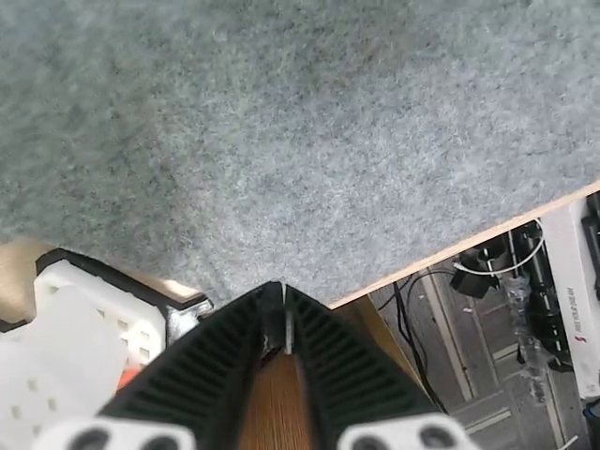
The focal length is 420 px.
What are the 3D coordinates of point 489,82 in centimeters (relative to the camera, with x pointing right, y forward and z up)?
(8.3, 19.6, 6.6)

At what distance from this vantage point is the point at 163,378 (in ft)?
0.291

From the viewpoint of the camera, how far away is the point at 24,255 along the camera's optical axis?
193mm

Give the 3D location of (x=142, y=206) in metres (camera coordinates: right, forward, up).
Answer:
(-0.075, 0.189, 0.009)

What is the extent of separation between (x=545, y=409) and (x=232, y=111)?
1.720 m

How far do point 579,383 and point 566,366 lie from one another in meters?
0.068

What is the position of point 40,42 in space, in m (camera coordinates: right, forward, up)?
(-0.103, 0.162, 0.070)

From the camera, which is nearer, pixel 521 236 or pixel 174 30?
pixel 174 30

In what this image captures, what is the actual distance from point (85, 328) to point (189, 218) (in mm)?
62

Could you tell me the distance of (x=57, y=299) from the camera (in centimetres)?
17.2

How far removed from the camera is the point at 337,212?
20.6 cm

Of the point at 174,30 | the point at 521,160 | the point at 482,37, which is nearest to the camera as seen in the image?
the point at 174,30

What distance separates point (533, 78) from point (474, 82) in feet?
0.095

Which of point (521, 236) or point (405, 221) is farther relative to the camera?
point (521, 236)

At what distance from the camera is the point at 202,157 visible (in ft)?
0.610

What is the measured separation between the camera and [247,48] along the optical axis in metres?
0.174

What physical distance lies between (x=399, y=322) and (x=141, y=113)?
1190mm

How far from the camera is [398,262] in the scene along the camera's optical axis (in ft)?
0.729

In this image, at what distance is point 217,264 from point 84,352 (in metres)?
0.066

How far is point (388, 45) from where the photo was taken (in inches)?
7.22

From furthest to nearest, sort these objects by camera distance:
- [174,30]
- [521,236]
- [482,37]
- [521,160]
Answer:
[521,236], [521,160], [482,37], [174,30]

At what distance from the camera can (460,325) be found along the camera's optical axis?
130.5 cm
